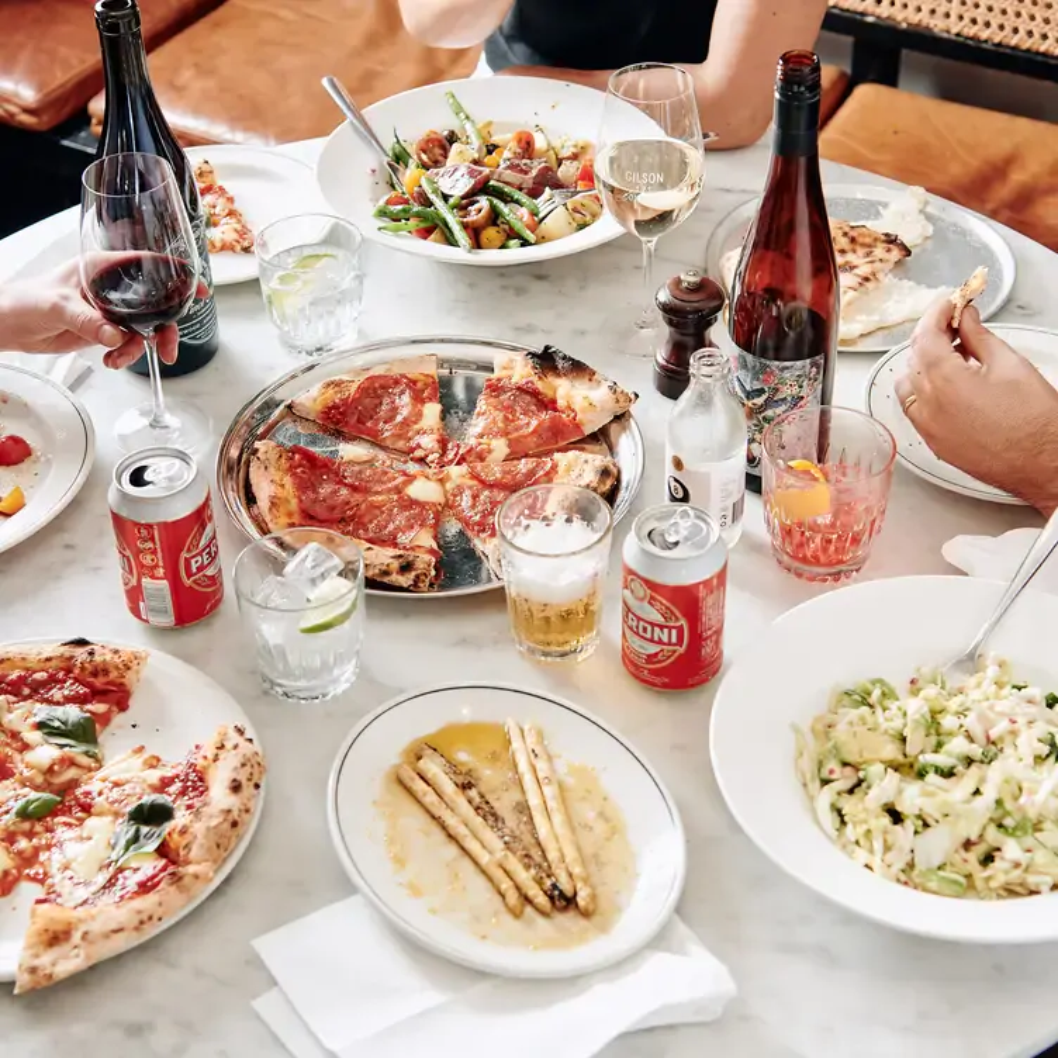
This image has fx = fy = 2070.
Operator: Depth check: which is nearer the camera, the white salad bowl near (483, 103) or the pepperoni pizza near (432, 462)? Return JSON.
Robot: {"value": "pepperoni pizza"}
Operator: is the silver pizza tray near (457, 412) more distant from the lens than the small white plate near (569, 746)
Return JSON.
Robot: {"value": true}
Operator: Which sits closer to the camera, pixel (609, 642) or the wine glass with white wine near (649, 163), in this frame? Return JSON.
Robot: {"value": "pixel (609, 642)"}
